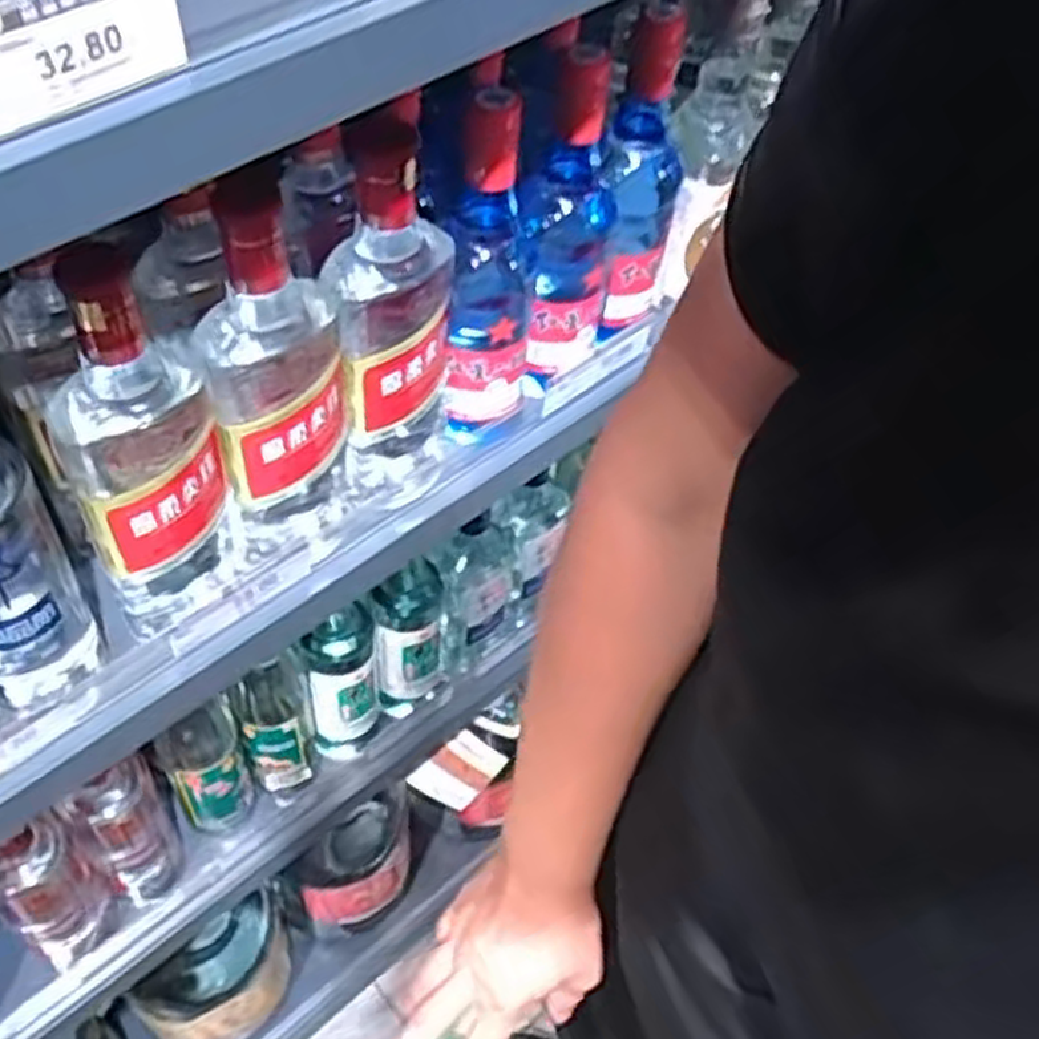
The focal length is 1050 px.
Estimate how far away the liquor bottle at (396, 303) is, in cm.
60.4
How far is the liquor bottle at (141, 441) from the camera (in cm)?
54.7
